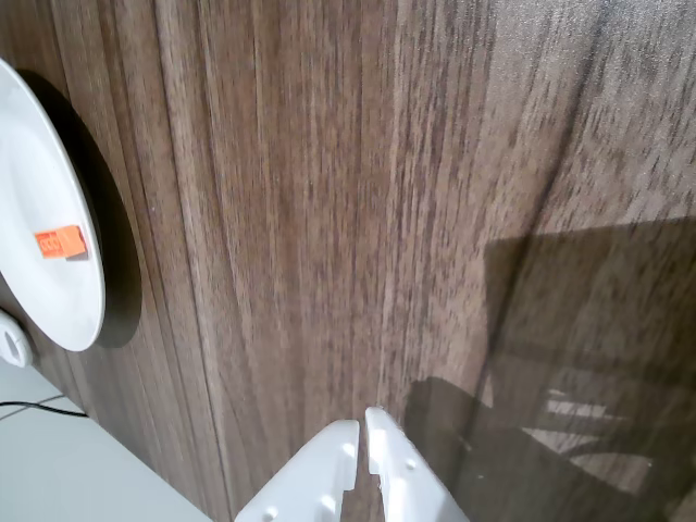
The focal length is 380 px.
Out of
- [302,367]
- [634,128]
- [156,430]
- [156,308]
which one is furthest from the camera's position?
[156,430]

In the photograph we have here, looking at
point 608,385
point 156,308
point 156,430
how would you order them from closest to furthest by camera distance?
point 608,385, point 156,308, point 156,430

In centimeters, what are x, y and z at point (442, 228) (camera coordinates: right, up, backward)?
(3.7, 1.7, -11.1)

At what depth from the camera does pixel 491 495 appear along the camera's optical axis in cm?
13.5

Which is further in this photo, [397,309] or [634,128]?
[397,309]

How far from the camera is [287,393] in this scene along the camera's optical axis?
185mm

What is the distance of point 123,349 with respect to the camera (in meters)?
0.288

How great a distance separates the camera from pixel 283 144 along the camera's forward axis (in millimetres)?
134

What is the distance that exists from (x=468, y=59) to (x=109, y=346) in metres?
0.310

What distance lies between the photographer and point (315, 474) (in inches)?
3.12

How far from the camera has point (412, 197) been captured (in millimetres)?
113

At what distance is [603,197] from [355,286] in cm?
7.5

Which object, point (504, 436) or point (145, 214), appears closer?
point (504, 436)

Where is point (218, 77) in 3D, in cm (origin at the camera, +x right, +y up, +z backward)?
(-3.7, 7.7, -14.0)

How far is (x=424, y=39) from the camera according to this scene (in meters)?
0.096

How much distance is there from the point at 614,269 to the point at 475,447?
7.5 cm

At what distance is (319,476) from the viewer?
7.9cm

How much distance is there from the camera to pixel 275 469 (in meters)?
0.220

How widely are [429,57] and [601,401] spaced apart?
4.02 inches

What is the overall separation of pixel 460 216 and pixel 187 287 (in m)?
0.149

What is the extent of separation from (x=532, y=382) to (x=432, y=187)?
0.064m

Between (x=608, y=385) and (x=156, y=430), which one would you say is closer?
(x=608, y=385)

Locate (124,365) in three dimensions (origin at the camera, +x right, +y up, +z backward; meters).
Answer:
(-0.152, -0.064, -0.298)
